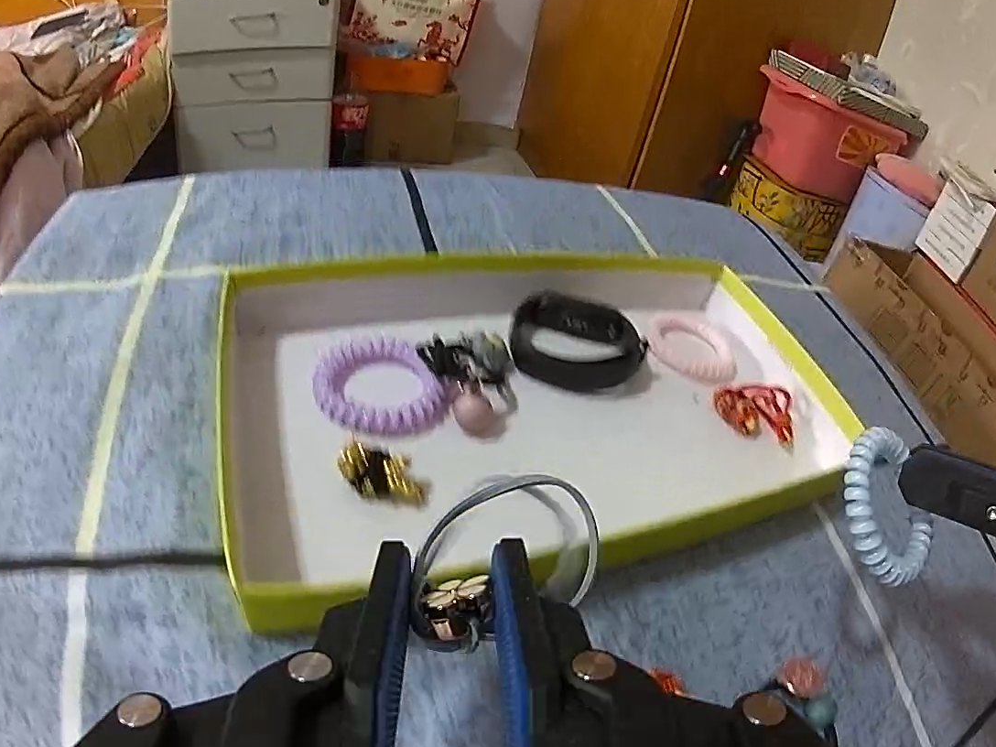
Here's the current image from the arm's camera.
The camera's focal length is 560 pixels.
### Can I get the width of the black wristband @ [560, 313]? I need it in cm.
Something like 6.5 centimetres.

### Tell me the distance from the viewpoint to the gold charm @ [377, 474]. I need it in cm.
Around 19.1 centimetres.

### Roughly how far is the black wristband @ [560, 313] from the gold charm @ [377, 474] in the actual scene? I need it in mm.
Roughly 132 millimetres.

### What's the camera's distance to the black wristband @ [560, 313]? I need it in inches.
The camera is 10.7 inches from the black wristband @ [560, 313].

